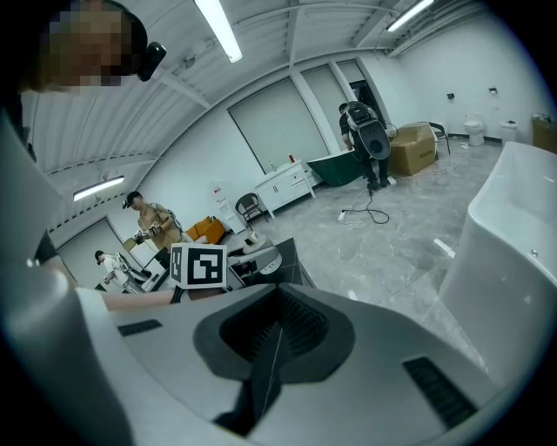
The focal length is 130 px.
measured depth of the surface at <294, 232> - 190.1 cm
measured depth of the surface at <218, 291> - 18.5 cm
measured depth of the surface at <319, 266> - 115.9 cm
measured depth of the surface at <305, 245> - 153.1 cm
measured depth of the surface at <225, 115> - 231.5 cm
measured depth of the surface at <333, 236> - 140.4 cm
